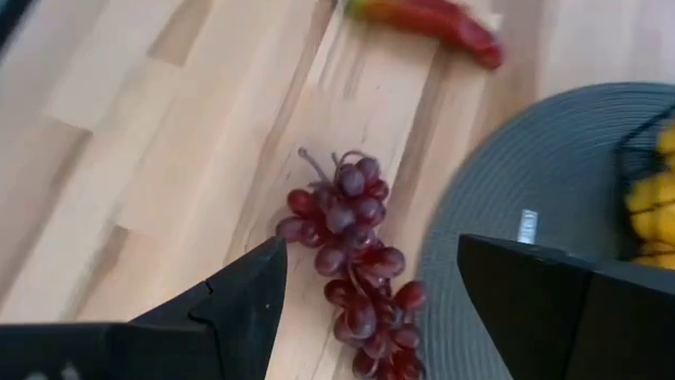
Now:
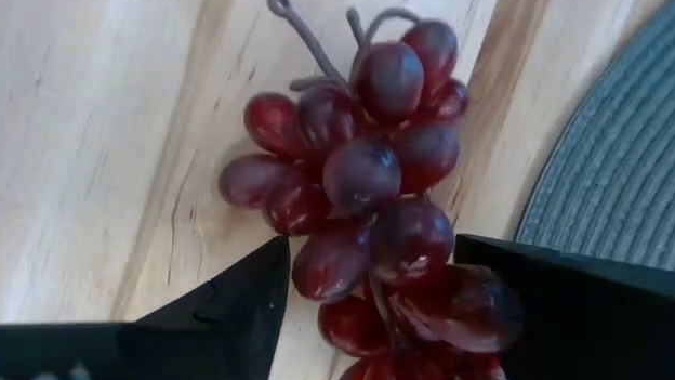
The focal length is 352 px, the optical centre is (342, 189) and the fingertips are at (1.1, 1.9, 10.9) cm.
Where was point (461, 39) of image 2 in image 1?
[386, 163]
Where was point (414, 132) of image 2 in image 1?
[362, 202]
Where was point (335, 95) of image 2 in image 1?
[328, 189]
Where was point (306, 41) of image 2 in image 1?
[314, 166]
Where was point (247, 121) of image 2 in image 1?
[288, 202]
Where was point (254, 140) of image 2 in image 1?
[291, 210]
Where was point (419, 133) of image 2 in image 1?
[364, 202]
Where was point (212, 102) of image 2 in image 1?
[268, 189]
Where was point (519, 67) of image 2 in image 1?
[418, 173]
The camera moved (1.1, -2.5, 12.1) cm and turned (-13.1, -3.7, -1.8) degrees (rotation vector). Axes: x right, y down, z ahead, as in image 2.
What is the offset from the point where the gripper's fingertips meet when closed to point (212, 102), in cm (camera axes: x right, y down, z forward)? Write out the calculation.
Match in image 1: (268, 189)
Lens distortion: small
Corrected for the turn = (268, 189) rotated by (13.1, 3.7, 1.8) degrees = (291, 106)
Shift in x = 291 - 212 = 79 px
Pixels from centre = 291 - 342 = -51 px
Depth = (focal length * move right - pixels from centre * move ahead) / shift = (352 * 1.1 - (-51) * 12.1) / 79 = (387.2 - (-617.1)) / 79 = 1004.3 / 79 = 12.7 cm
Right of the camera = (x - centre x) * depth / focal length = (212 - 342) * 12.7 / 352 = -4.7 cm
Down from the camera = (y - centre y) * depth / focal length = (102 - 189) * 12.7 / 352 = -3.1 cm
From the fingertips = (right, down, depth) - fingertips = (-4.7, -3.1, 12.7) - (1.1, 1.9, 10.9) = (-5.8, -5.0, 1.8) cm
Between the fingers? no
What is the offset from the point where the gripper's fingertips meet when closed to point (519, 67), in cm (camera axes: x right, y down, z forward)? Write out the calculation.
Match in image 1: (418, 173)
Lens distortion: small
Corrected for the turn = (418, 173) rotated by (13.1, 3.7, 1.8) degrees = (447, 92)
Shift in x = 447 - 519 = -72 px
Pixels from centre = 447 - 342 = 105 px
Depth = (focal length * move right - pixels from centre * move ahead) / shift = (352 * 1.1 - 105 * 12.1) / (-72) = (387.2 - 1270.5) / (-72) = -883.3 / (-72) = 12.3 cm
Right of the camera = (x - centre x) * depth / focal length = (519 - 342) * 12.3 / 352 = 6.2 cm
Down from the camera = (y - centre y) * depth / focal length = (67 - 189) * 12.3 / 352 = -4.3 cm
From the fingertips = (right, down, depth) - fingertips = (6.2, -4.3, 12.3) - (1.1, 1.9, 10.9) = (5.1, -6.2, 1.4) cm
Between the fingers? no
